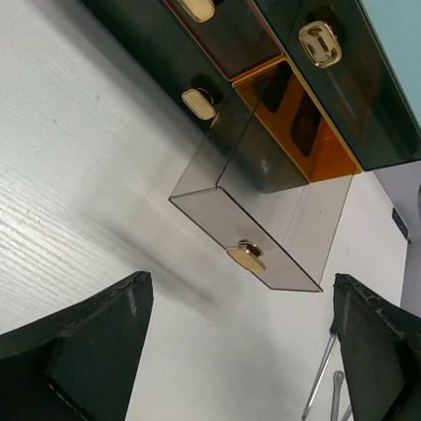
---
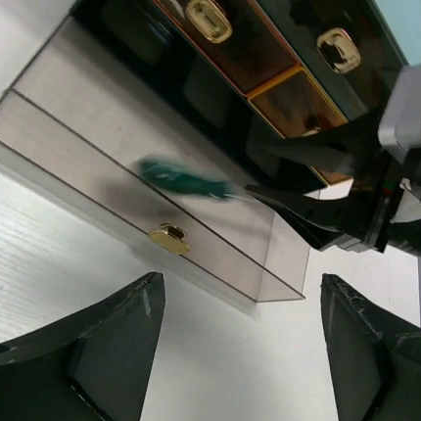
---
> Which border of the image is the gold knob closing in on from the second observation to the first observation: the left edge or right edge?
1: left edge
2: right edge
2
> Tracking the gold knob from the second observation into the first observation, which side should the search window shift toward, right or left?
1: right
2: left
1
